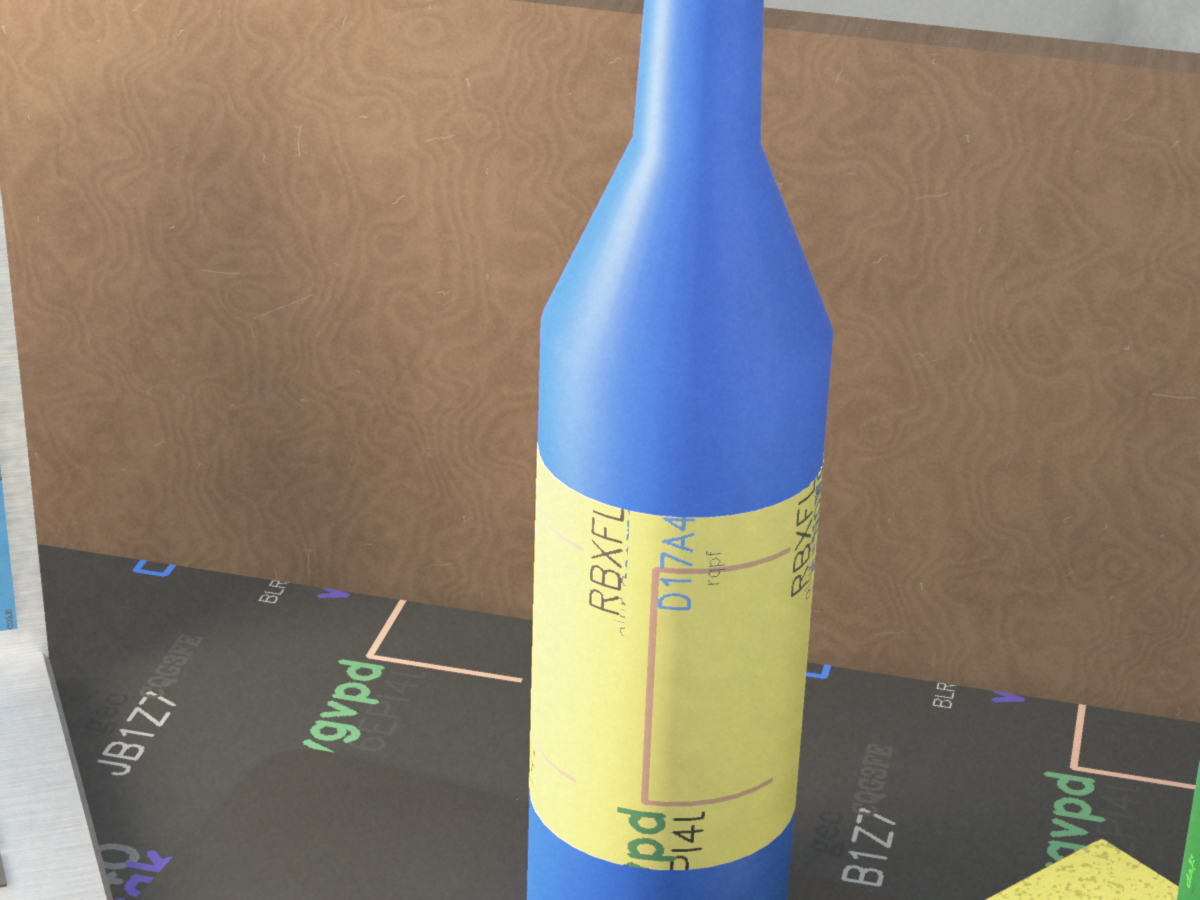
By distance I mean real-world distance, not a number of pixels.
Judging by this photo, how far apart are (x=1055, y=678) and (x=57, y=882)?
0.353m

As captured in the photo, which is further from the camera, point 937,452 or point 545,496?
point 937,452

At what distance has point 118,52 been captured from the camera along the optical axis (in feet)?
2.883

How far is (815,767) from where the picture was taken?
0.832 meters

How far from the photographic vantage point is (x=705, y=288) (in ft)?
2.105

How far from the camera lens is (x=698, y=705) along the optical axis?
68.7 cm

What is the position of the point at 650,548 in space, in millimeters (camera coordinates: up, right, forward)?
(-25, 13, 665)

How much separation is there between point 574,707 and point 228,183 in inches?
10.93

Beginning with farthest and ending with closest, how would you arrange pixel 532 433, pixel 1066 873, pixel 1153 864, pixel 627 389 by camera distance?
pixel 532 433
pixel 1153 864
pixel 1066 873
pixel 627 389

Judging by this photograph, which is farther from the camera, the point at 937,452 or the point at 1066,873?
the point at 937,452

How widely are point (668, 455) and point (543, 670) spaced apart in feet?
0.286

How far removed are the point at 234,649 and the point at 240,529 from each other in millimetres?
81

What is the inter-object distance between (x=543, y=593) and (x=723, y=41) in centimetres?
16.1

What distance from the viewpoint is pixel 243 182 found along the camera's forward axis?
2.919ft

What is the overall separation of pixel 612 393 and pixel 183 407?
325mm

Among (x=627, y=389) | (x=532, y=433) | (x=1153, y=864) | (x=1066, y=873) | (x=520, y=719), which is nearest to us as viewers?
(x=627, y=389)

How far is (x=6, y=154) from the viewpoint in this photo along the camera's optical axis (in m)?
0.907

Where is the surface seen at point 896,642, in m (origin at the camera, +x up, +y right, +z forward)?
(-0.067, 0.104, 0.910)

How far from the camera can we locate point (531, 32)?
33.10 inches

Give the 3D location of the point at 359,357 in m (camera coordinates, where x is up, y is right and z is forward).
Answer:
(0.032, -0.084, 0.910)

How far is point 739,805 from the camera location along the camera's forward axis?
707mm

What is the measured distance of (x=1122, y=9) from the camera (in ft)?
14.186
